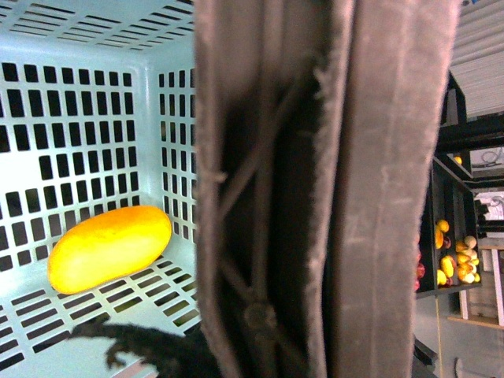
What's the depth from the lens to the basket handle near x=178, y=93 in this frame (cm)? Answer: about 29.2 centimeters
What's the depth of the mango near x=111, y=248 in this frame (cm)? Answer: about 28.5 centimeters
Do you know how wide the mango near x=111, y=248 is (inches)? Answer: about 2.5 inches
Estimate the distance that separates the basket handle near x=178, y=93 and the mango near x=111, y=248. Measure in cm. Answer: about 15.5 centimeters
